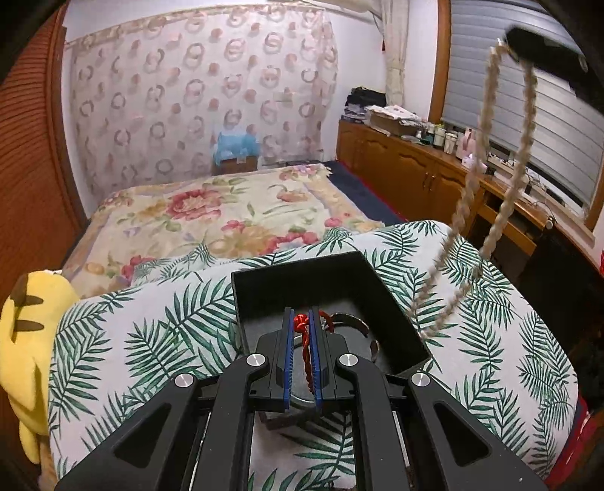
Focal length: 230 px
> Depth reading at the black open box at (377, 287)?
8.1 inches
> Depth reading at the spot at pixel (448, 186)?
44.7 inches
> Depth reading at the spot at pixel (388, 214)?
38.7 inches
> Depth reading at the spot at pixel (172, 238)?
29.9 inches
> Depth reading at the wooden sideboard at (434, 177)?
47.9 inches
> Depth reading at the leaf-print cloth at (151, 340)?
7.6 inches
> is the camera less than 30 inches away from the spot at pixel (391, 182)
no
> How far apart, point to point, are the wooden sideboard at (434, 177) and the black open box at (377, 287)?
53.6 inches
